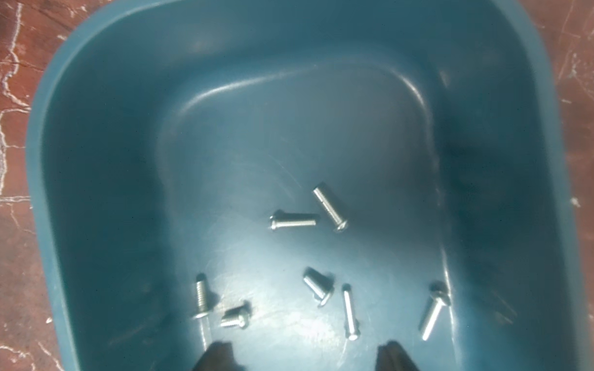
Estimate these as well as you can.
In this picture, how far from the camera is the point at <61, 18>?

16.7 centimeters

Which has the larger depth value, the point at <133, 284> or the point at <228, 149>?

the point at <228, 149>

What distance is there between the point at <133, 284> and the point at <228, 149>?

7.0 centimeters

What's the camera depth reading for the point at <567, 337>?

10.5 centimeters

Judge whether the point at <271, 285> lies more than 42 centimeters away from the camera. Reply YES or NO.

NO

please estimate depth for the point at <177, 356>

16.4 centimeters

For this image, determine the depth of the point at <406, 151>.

16.2 centimeters

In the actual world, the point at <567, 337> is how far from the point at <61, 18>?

24.9 centimeters

